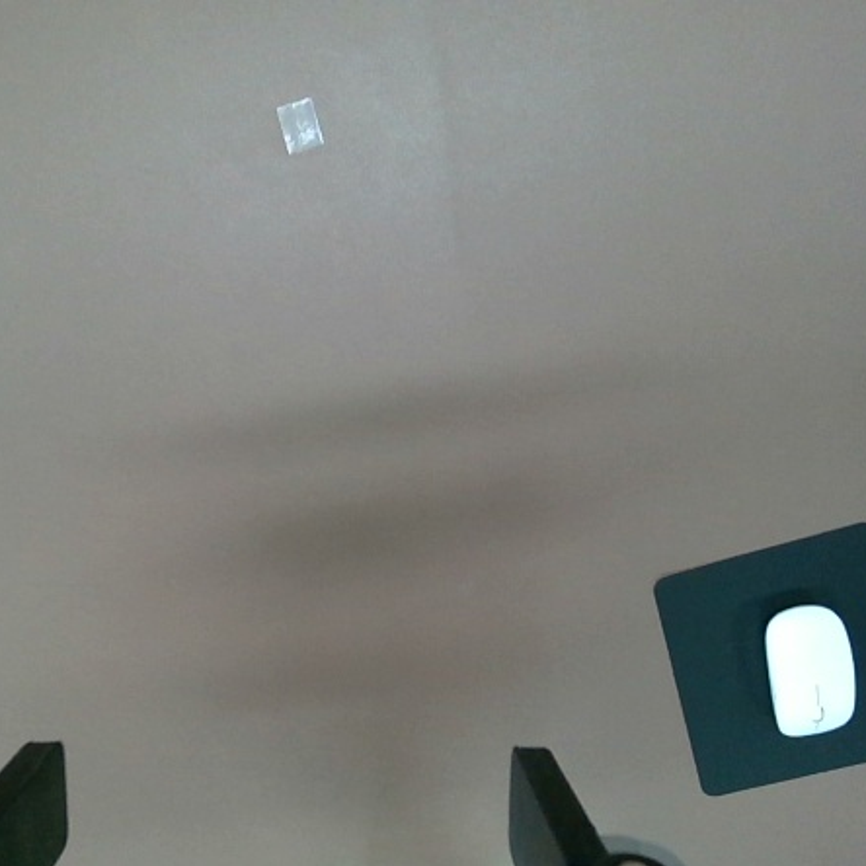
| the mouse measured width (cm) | 6 |
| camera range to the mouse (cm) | 56 |
